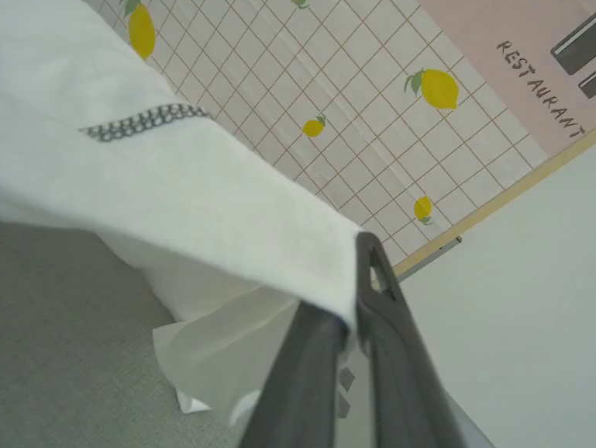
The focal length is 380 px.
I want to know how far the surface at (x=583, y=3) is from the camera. Approx. 16.9 inches
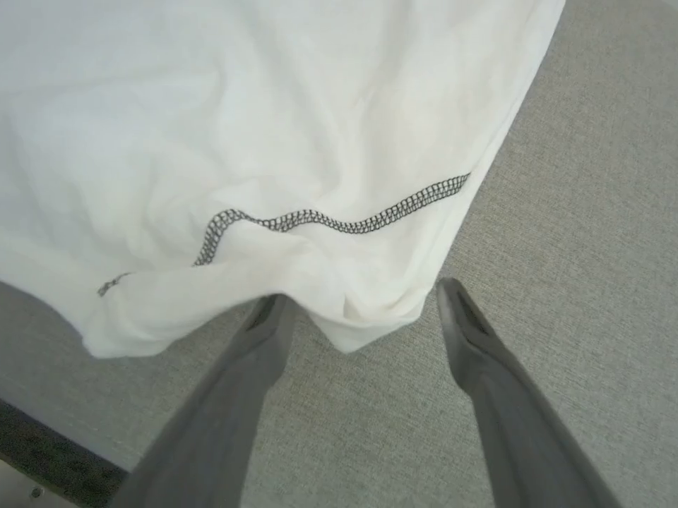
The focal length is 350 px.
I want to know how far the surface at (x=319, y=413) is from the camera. Approx. 6.1 inches
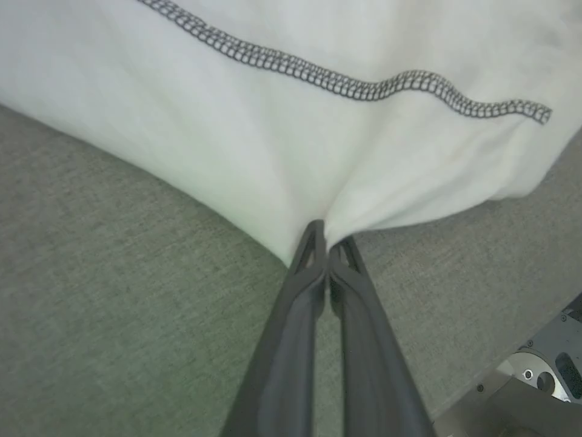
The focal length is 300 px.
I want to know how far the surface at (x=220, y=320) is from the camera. Approx. 4.2 inches
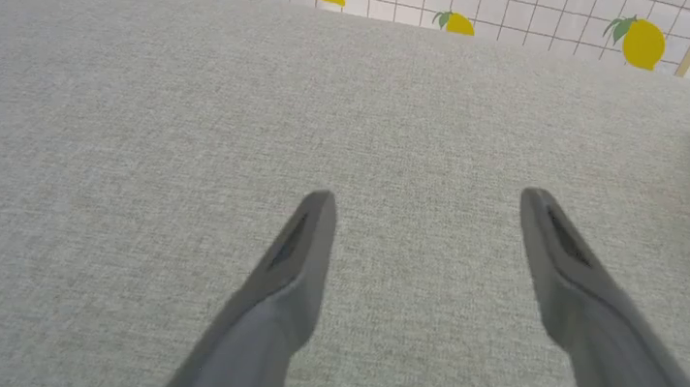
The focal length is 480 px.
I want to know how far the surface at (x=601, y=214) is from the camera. Approx. 8.0 inches
